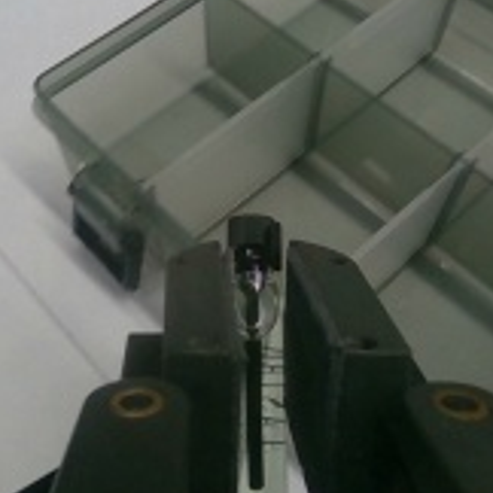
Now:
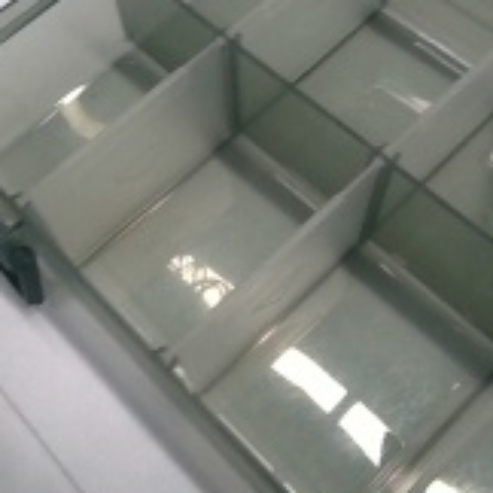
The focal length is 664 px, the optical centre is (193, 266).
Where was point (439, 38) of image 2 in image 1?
[484, 79]
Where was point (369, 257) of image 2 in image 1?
[433, 260]
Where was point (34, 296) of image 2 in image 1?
[132, 283]
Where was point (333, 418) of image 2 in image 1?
hidden
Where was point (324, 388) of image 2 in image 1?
hidden
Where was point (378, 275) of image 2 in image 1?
[441, 276]
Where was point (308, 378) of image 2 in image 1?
hidden
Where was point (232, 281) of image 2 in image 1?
hidden
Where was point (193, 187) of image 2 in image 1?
[270, 195]
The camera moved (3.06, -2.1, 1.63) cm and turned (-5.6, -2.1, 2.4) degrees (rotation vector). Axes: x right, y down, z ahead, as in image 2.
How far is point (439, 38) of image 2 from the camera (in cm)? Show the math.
In image 1: (484, 79)
Lens distortion: small
With the camera's turn undone = (484, 79) rotated by (5.6, 2.1, -2.4) degrees = (514, -11)
Parallax in x = 514 − 439 = 75 px
Pixels from centre = 514 − 193 = 321 px
Depth = (focal length × move right − pixels from centre × move ahead) / parallax = (664 × 3.06 − 321 × 1.63) / 75 = (2031.84 − 523.23) / 75 = 1508.61 / 75 = 20.1 cm
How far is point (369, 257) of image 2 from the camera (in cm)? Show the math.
In image 1: (433, 260)
Lens distortion: small
With the camera's turn undone = (433, 260) rotated by (5.6, 2.1, -2.4) degrees = (461, 183)
Parallax in x = 461 − 369 = 92 px
Pixels from centre = 461 − 193 = 268 px
Depth = (focal length × move right − pixels from centre × move ahead) / parallax = (664 × 3.06 − 268 × 1.63) / 92 = (2031.84 − 436.84) / 92 = 1595 / 92 = 17.3 cm
